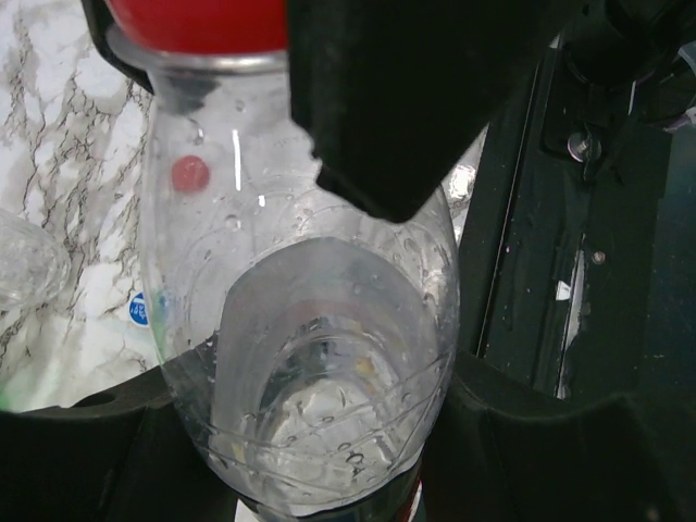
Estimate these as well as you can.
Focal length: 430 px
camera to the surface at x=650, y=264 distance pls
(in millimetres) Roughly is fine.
352 mm
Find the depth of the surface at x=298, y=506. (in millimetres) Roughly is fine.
70 mm
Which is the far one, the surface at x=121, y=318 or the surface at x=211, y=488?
the surface at x=121, y=318
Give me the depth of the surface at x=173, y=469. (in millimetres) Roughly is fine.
76 mm
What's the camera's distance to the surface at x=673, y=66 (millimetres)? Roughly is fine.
393 mm
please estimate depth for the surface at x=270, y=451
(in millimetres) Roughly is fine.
68 mm
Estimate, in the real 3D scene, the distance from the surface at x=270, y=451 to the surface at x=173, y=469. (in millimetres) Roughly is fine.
22 mm
